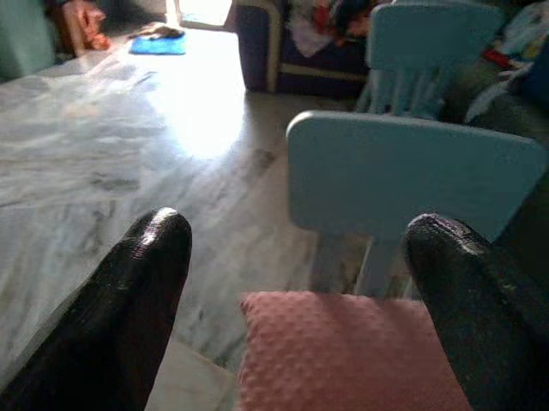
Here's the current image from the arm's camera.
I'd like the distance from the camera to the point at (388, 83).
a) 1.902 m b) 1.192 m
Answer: b) 1.192 m
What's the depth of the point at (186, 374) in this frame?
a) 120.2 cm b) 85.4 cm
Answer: b) 85.4 cm
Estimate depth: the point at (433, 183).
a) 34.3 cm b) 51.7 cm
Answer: b) 51.7 cm
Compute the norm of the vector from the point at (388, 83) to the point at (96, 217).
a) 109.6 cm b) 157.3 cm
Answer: a) 109.6 cm
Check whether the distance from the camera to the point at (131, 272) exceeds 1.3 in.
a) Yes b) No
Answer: a) Yes
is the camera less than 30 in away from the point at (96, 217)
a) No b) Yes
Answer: a) No
